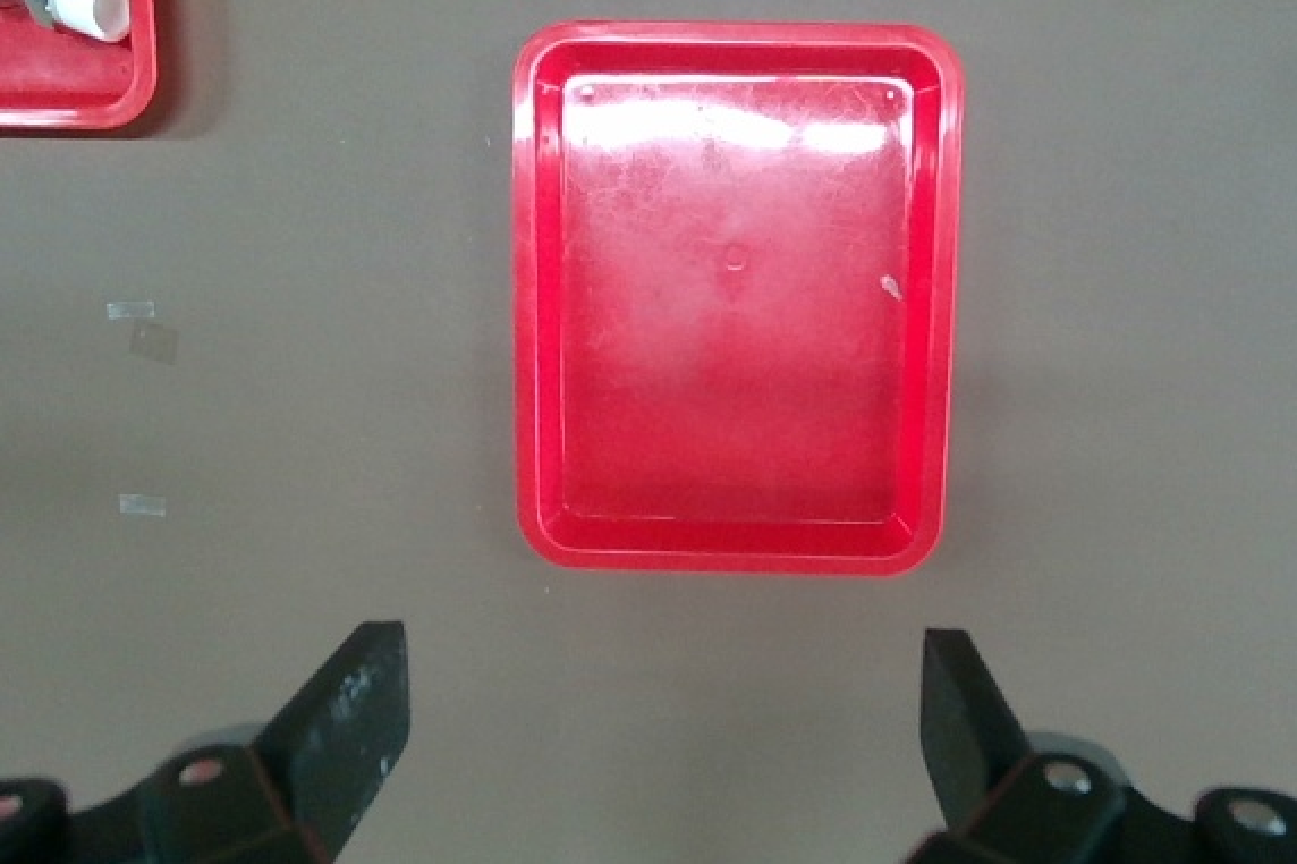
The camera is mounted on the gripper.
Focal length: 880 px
### Width across the tray at (738, 187), please. [millimetres] Format: JSON
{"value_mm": 263}

